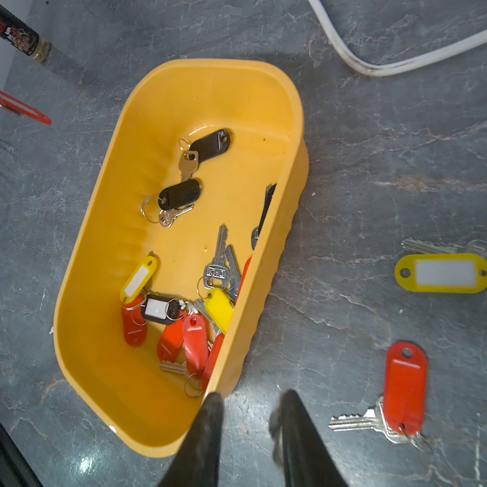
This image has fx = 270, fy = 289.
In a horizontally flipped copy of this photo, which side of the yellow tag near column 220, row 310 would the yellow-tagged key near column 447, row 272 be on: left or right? Left.
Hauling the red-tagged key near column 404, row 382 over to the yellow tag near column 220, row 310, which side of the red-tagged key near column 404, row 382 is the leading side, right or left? Left.
